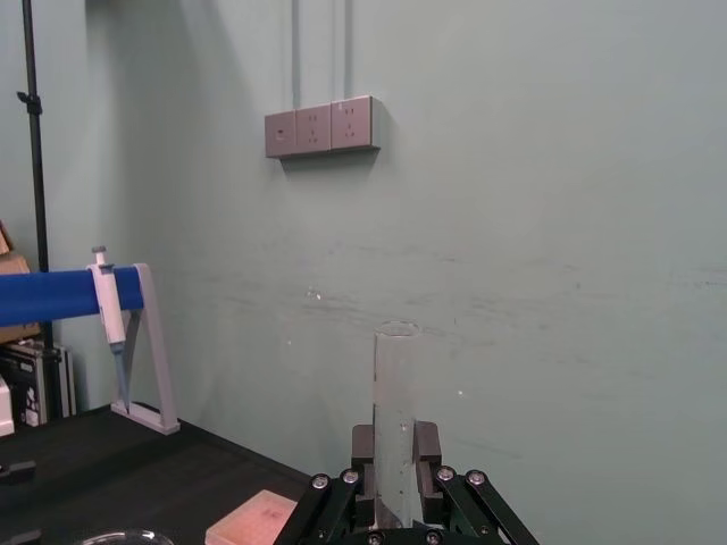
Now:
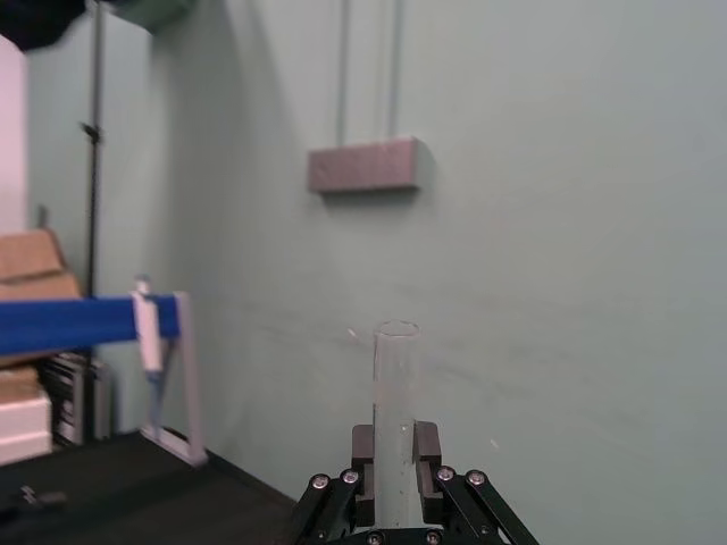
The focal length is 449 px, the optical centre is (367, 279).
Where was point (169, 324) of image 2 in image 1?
[130, 295]
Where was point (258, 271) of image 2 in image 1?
[220, 241]
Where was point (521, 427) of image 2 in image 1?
[484, 376]
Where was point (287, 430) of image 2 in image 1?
[260, 397]
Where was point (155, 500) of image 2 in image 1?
[129, 468]
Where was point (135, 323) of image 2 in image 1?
[95, 296]
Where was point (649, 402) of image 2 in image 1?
[599, 344]
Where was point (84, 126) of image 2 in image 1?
[21, 95]
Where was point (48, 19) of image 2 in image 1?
out of view
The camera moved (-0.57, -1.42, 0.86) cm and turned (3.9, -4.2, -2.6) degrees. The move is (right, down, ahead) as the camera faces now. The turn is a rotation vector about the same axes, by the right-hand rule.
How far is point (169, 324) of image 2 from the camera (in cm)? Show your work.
In image 1: (130, 295)
Lens distortion: small
Corrected for the turn = (130, 295) rotated by (-3.9, 4.2, 2.6) degrees = (169, 315)
Parallax in y = 315 − 324 = -9 px, too small to triangulate
Depth ≈ 73.0 cm
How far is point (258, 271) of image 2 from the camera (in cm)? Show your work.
In image 1: (220, 241)
Lens distortion: small
Corrected for the turn = (220, 241) rotated by (-3.9, 4.2, 2.6) degrees = (257, 266)
Parallax in y = 266 − 271 = -5 px, too small to triangulate
Depth ≈ 112.5 cm
